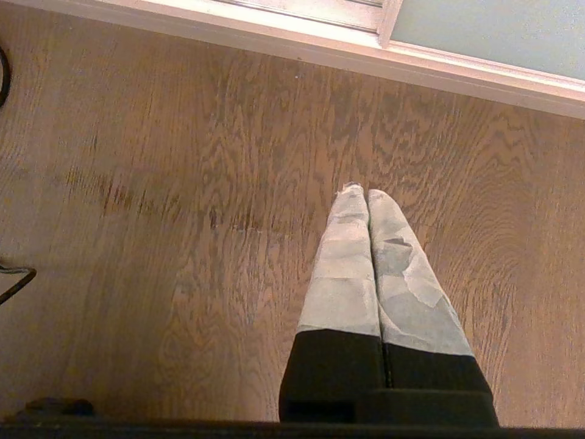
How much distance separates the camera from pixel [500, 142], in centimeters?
58.7 cm, roughly.

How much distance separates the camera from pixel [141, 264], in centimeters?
60.2 cm, roughly.

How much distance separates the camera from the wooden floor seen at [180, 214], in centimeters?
60.4 cm, roughly.

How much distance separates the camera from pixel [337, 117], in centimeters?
60.3 cm, roughly.

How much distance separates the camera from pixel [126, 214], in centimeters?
60.8 cm, roughly.

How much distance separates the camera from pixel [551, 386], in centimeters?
56.5 cm, roughly.

